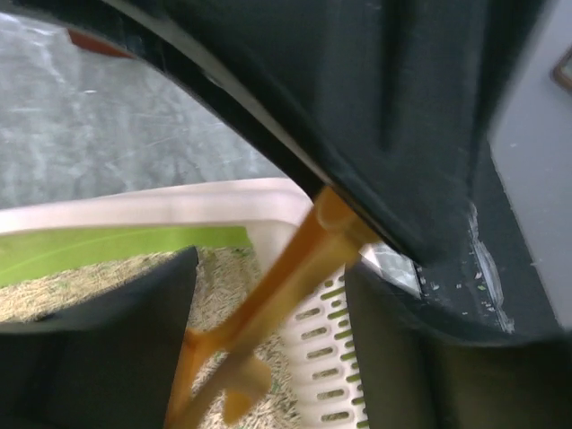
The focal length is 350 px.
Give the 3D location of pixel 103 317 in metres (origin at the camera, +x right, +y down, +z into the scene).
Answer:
(-0.040, 0.023, 0.077)

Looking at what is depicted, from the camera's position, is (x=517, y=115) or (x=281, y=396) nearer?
(x=281, y=396)

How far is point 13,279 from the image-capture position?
271 mm

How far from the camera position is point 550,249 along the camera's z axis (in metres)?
0.342

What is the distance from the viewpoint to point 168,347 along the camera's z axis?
0.375ft

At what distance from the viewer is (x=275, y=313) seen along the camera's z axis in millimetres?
109

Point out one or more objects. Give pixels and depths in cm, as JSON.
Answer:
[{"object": "scoop handle", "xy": [286, 278], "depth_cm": 10.4}]

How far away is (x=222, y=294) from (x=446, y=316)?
23.1cm

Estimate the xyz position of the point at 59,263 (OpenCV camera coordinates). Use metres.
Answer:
(-0.179, 0.039, 0.274)

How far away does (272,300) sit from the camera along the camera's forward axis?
10.7 centimetres

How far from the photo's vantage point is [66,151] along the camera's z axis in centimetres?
32.8

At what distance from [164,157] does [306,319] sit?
0.211 m

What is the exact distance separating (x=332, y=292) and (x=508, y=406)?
0.582 feet

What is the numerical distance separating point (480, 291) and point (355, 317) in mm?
254

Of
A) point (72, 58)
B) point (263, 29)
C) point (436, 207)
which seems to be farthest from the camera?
point (72, 58)

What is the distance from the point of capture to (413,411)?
2.77 inches

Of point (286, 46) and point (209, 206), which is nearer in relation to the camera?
point (286, 46)

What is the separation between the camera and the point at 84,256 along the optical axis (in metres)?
0.277
